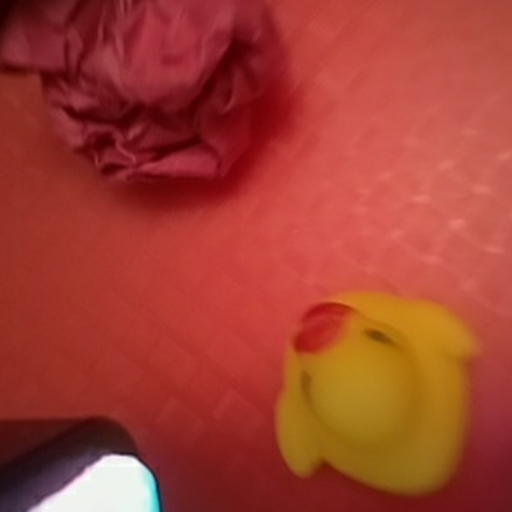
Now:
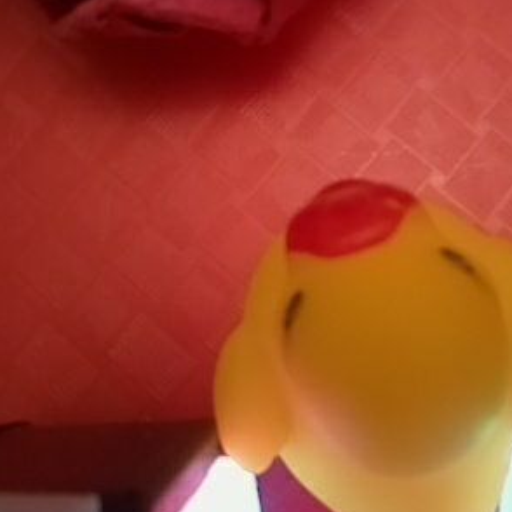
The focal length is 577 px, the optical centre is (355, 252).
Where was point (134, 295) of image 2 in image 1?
[161, 324]
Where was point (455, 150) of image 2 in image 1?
[344, 225]
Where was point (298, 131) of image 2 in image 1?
[251, 220]
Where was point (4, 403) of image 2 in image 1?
[88, 392]
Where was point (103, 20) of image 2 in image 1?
[130, 179]
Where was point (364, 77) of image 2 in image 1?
[289, 184]
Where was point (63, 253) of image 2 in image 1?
[118, 301]
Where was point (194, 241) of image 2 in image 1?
[193, 290]
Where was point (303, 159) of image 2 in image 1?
[254, 237]
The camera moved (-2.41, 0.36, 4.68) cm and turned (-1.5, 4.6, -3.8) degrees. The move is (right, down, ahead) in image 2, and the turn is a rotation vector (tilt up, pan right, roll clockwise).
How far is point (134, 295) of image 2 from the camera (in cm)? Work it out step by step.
In image 1: (161, 324)
Lens distortion: small
Without the rotation = (161, 324) rotated by (1.5, -4.6, 3.8) degrees = (104, 296)
Parallax in x = 104 - 134 = -30 px
Pixels from centre = 104 - 355 = -251 px
Depth = (focal length · move right - pixels from centre · move ahead) / parallax = (577 · (-2.41) - (-251) · 4.68) / (-30) = (-1390.57 - (-1174.68)) / (-30) = -215.89 / (-30) = 7.2 cm
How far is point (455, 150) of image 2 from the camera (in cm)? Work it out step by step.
In image 1: (344, 225)
Lens distortion: small
Without the rotation = (344, 225) rotated by (1.5, -4.6, 3.8) degrees = (300, 207)
Parallax in x = 300 - 455 = -155 px
Pixels from centre = 300 - 355 = -55 px
Depth = (focal length · move right - pixels from centre · move ahead) / parallax = (577 · (-2.41) - (-55) · 4.68) / (-155) = (-1390.57 - (-257.4)) / (-155) = -1133.17 / (-155) = 7.3 cm
